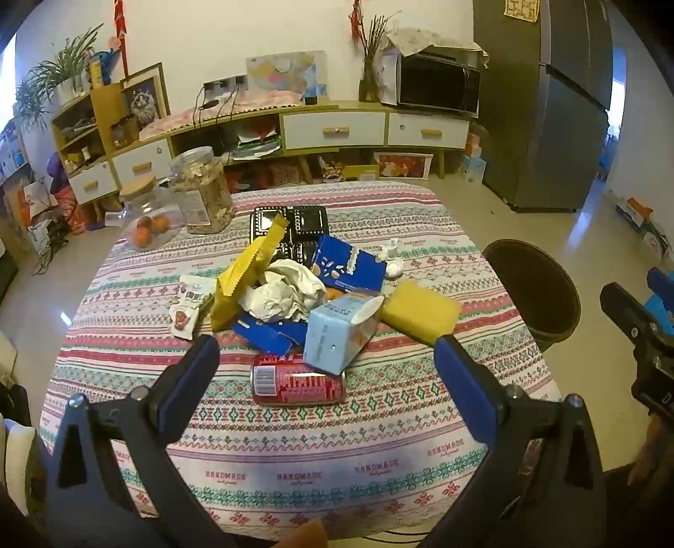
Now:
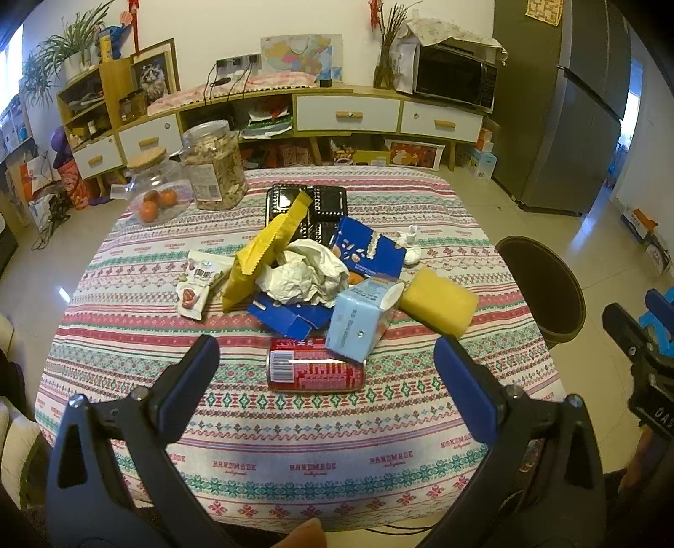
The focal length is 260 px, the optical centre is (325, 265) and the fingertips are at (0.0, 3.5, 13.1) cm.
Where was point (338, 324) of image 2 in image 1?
[312, 339]
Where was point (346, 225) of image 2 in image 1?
[325, 243]
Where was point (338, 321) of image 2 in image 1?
[312, 337]
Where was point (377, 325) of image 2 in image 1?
[350, 339]
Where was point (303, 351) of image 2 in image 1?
[284, 366]
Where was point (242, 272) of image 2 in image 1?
[223, 294]
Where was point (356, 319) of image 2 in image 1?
[327, 334]
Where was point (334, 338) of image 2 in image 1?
[310, 353]
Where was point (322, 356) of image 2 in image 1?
[301, 370]
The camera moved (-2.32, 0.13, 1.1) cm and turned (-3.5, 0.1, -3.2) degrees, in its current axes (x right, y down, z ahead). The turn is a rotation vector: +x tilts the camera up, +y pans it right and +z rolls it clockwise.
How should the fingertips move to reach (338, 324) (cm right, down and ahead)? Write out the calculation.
Same point in image 1: (312, 339)
Lens distortion: small
Without the rotation = (312, 339) rotated by (3.5, -0.1, 3.2) degrees = (308, 321)
Parallax in x = 308 - 338 = -30 px
Pixels from centre = 308 - 325 = -17 px
Depth = (focal length * move right - pixels from centre * move ahead) / parallax = (260 * (-2.32) - (-17) * 1.1) / (-30) = (-603.2 - (-18.7)) / (-30) = -584.5 / (-30) = 19.5 cm
Right of the camera = (x - centre x) * depth / focal length = (338 - 325) * 19.5 / 260 = 1.0 cm
Down from the camera = (y - centre y) * depth / focal length = (324 - 265) * 19.5 / 260 = 4.4 cm
From the fingertips = (right, down, depth) - fingertips = (1.0, 4.4, 19.5) - (0.0, 3.5, 13.1) = (1.0, 0.9, 6.4) cm
Between the fingers? no
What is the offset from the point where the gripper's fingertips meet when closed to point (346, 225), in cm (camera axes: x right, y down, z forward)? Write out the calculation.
Same point in image 1: (325, 243)
Lens distortion: small
Without the rotation = (325, 243) rotated by (3.5, -0.1, 3.2) degrees = (326, 227)
Parallax in x = 326 - 346 = -20 px
Pixels from centre = 326 - 325 = 1 px
Depth = (focal length * move right - pixels from centre * move ahead) / parallax = (260 * (-2.32) - 1 * 1.1) / (-20) = (-603.2 - 1.1) / (-20) = -604.3 / (-20) = 30.2 cm
Right of the camera = (x - centre x) * depth / focal length = (346 - 325) * 30.2 / 260 = 2.4 cm
Down from the camera = (y - centre y) * depth / focal length = (225 - 265) * 30.2 / 260 = -4.6 cm
From the fingertips = (right, down, depth) - fingertips = (2.4, -4.6, 30.2) - (0.0, 3.5, 13.1) = (2.4, -8.1, 17.1) cm
Between the fingers? no
